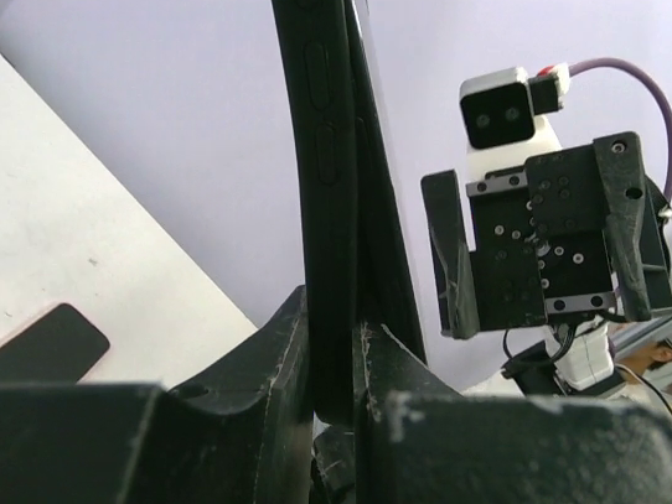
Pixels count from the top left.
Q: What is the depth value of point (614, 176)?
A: 25.3 cm.
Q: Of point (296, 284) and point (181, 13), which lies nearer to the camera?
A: Point (181, 13).
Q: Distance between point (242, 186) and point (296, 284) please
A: 19.2 cm.
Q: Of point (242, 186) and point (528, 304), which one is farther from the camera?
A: Point (242, 186).
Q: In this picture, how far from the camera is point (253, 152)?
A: 79.1 cm.
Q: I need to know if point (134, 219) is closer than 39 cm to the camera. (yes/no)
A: No.
